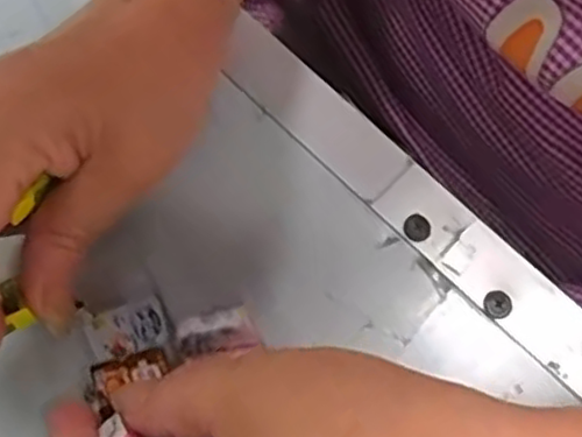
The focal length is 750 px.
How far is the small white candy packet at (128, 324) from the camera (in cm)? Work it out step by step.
Opposite edges: (89, 346), (169, 320)
True size: about 2.9 cm
Apparent size = sqrt((169 - 89)^2 + (346 - 320)^2) = 84 px
Depth = focal length * true size / apparent size = 750 * 2.9 / 84 = 25.9 cm
